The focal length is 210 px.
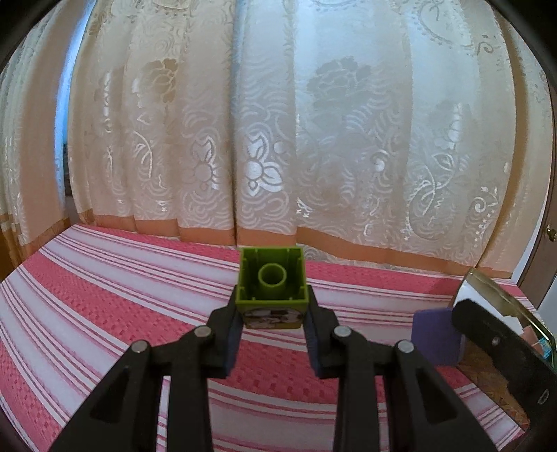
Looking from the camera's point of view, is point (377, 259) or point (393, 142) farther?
point (377, 259)

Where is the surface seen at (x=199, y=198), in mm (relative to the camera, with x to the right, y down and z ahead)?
(-103, -56, 286)

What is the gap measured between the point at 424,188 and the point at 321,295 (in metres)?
0.227

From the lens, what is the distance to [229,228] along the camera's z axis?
312mm

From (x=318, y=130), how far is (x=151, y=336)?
318 millimetres

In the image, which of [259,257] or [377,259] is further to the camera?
[377,259]

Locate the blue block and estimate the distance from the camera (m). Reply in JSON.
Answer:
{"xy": [435, 336], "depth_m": 0.095}

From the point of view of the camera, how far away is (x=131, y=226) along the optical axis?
33.0 centimetres

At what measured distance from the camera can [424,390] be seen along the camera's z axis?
4.4 cm

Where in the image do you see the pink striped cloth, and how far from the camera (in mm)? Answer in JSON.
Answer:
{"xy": [104, 295], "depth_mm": 194}

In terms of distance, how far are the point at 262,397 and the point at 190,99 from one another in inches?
12.73

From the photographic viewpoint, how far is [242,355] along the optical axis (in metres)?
0.170

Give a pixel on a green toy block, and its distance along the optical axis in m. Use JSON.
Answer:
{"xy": [272, 285], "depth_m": 0.094}

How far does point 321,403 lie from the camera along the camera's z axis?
0.131 m

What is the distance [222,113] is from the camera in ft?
0.727

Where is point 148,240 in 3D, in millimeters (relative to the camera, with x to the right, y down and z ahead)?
(-211, 4, 321)

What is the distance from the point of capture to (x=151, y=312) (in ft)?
0.635

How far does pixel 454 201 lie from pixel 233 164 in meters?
0.349

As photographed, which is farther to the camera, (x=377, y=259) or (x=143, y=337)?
(x=377, y=259)

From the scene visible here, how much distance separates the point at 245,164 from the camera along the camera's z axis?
25.2cm
